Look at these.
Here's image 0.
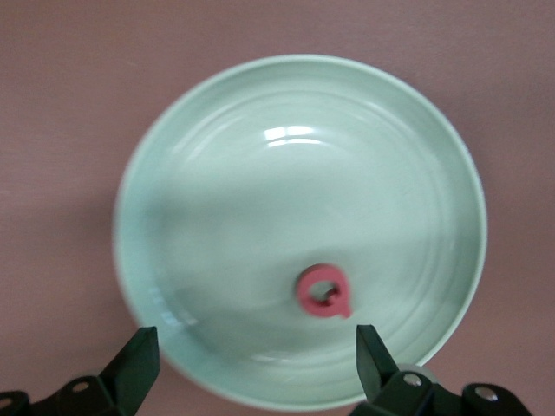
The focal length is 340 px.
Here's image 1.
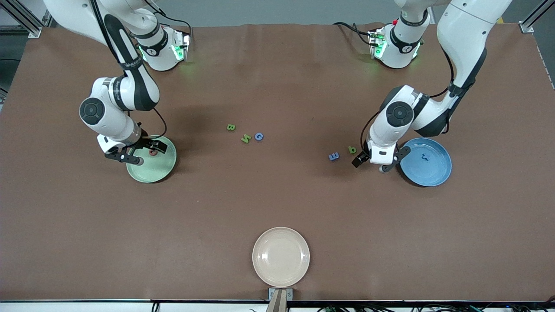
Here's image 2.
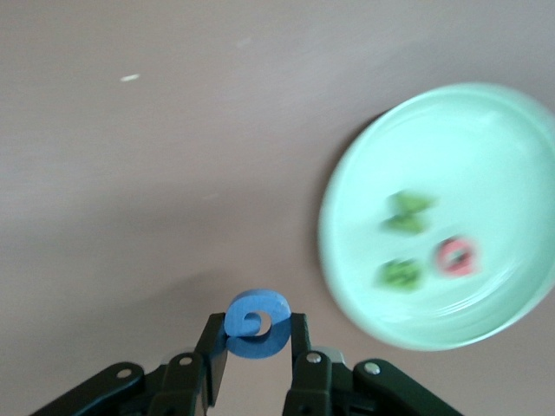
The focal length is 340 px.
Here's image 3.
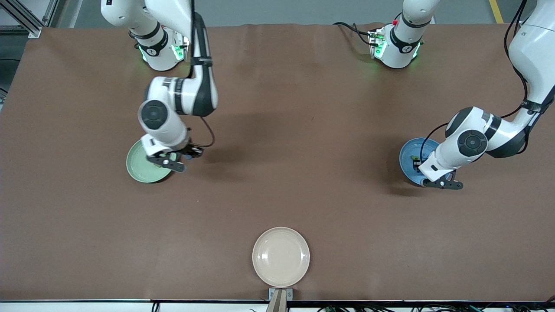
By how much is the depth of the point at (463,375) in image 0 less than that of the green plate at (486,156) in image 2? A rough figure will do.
0.03 m
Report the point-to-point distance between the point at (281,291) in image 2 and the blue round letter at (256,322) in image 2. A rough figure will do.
0.12 m
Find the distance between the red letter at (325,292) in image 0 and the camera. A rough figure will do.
0.20 m
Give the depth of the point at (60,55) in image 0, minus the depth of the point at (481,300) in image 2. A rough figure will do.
-0.09 m
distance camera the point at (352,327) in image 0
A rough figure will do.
0.21 m
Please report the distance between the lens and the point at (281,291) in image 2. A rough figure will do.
0.27 m
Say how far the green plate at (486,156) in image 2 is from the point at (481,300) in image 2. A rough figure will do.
0.12 m
